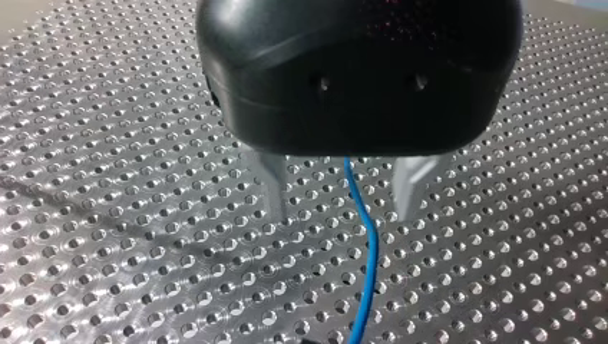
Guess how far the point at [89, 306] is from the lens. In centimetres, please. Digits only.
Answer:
24.8
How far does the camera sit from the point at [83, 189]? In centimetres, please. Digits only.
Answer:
30.6
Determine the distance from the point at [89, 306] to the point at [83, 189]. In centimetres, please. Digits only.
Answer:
9.3
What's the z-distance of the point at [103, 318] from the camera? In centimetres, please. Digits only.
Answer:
24.4
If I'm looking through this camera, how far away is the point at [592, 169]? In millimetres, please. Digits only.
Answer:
377
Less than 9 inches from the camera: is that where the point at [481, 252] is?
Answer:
No
